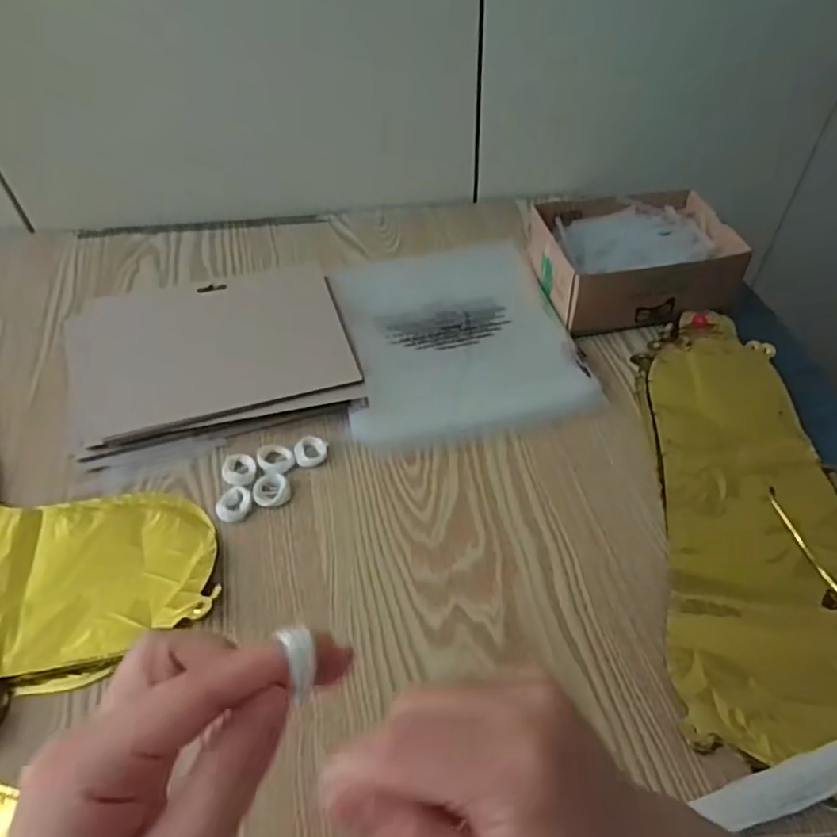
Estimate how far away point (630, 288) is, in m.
0.599
